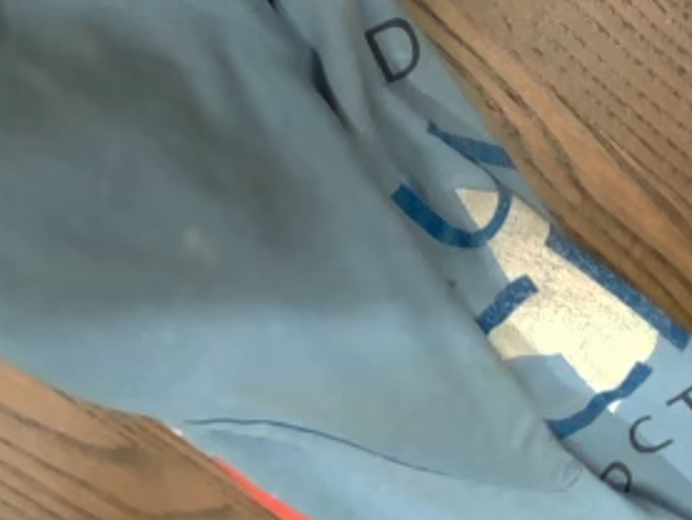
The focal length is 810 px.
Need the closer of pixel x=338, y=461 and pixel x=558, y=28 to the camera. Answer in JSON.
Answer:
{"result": "pixel x=558, y=28"}
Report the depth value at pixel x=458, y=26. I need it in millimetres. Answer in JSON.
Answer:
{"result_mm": 214}
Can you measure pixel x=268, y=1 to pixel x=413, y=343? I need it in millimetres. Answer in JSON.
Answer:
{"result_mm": 102}
